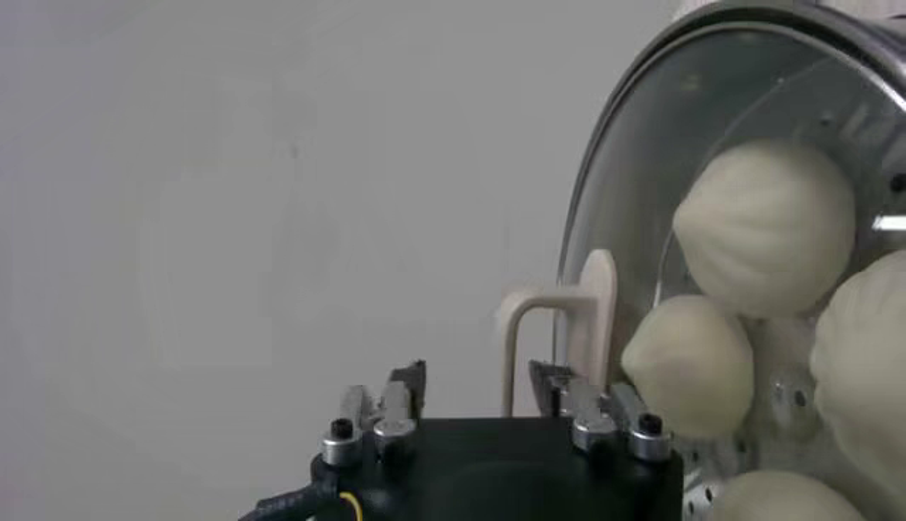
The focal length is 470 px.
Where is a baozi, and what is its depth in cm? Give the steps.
Location: (766, 213)
Edge pixels: (719, 301), (819, 151)
Span in pixels = √((819 - 719)² + (301 - 151)²) = 180 px
Physical span ≈ 7.0 cm
Distance from the camera = focal length × physical span / span in pixels = 470 × 7.0 / 180 = 18.3 cm
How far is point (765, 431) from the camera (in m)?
0.223
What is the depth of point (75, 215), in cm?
47.5
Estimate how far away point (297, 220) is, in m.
0.480
